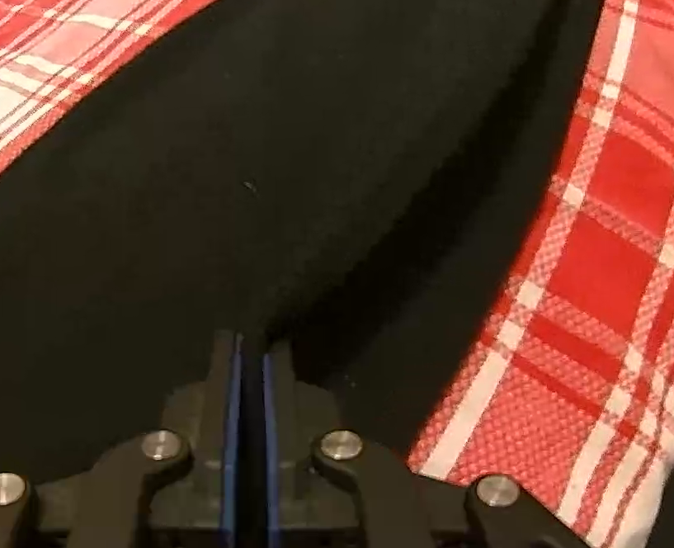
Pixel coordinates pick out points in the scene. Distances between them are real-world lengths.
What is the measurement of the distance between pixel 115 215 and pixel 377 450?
3.94 inches

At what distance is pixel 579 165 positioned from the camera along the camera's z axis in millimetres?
151

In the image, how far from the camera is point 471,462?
116 millimetres

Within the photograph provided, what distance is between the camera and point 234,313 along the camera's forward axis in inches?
4.89

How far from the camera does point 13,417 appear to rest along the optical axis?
104 millimetres

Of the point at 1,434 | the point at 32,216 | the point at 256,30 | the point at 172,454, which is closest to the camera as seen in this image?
the point at 172,454

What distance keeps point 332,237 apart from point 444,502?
7.8 cm

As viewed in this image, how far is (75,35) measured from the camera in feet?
0.676

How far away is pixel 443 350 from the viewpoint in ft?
0.420

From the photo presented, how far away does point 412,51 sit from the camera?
0.541 feet

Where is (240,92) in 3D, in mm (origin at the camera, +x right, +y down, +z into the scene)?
(-32, -62, 160)

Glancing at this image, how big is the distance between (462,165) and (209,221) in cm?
7.7

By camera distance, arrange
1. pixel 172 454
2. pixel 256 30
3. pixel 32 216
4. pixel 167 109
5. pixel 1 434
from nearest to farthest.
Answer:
1. pixel 172 454
2. pixel 1 434
3. pixel 32 216
4. pixel 167 109
5. pixel 256 30

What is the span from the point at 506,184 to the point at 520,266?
0.086ft

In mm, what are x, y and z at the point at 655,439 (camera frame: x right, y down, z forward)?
(93, 49, 119)

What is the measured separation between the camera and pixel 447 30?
0.168 m

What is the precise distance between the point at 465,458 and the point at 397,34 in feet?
0.469

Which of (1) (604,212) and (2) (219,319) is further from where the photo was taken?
(1) (604,212)

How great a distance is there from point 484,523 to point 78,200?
0.136 m

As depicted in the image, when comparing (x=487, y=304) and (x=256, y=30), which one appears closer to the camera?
(x=487, y=304)

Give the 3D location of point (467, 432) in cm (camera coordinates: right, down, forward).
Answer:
(3.4, 4.0, 12.0)

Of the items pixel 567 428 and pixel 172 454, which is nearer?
pixel 172 454

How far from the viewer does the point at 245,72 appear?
0.165m
